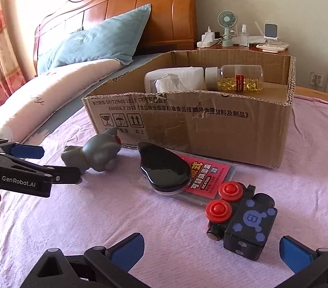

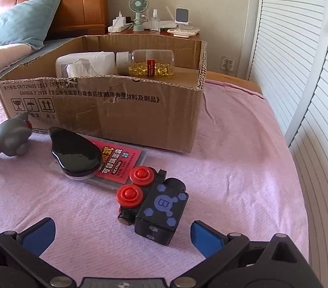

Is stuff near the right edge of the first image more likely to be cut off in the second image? no
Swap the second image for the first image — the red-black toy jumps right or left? right
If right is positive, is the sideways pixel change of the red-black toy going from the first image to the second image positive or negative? negative
